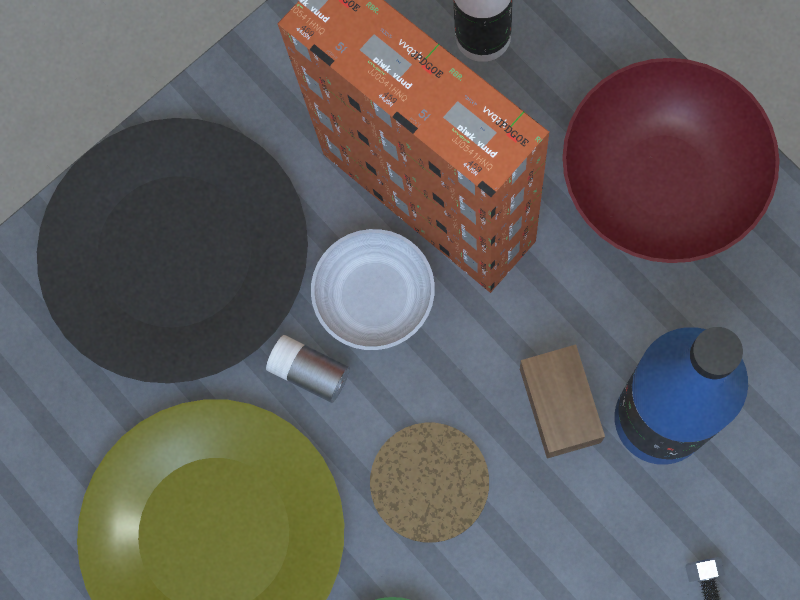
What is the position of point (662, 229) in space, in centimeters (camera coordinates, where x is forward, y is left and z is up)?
(121.2, -21.9, 5.9)

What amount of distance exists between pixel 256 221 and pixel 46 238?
0.179 m

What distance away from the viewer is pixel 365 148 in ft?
3.610

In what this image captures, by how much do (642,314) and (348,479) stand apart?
0.913ft

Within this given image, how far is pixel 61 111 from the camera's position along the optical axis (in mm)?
2283

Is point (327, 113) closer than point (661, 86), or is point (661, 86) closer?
point (327, 113)

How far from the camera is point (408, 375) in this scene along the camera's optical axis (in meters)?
1.203

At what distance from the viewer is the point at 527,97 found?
1.249 meters

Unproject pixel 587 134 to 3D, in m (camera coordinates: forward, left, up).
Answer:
(1.215, -0.157, 0.138)

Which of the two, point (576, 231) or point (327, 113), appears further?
point (576, 231)

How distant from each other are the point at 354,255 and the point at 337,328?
0.065 meters

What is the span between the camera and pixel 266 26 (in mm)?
1278

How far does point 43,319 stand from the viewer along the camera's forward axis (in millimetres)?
1232

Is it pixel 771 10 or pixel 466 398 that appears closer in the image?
pixel 466 398

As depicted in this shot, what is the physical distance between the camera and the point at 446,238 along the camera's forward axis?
3.800ft

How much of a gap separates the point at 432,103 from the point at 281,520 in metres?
0.399

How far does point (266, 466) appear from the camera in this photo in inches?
46.74

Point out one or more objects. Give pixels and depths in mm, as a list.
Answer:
- coaster [429,482]: 1179 mm
- plate [172,250]: 1235 mm
